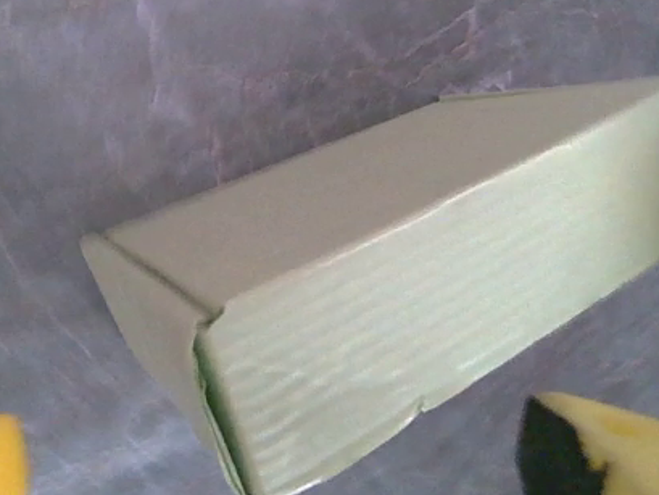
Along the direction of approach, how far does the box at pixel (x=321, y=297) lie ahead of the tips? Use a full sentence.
Ignoring sideways offset, the box at pixel (x=321, y=297) is ahead of the fingertips along the gripper's pointing direction by 3 centimeters.
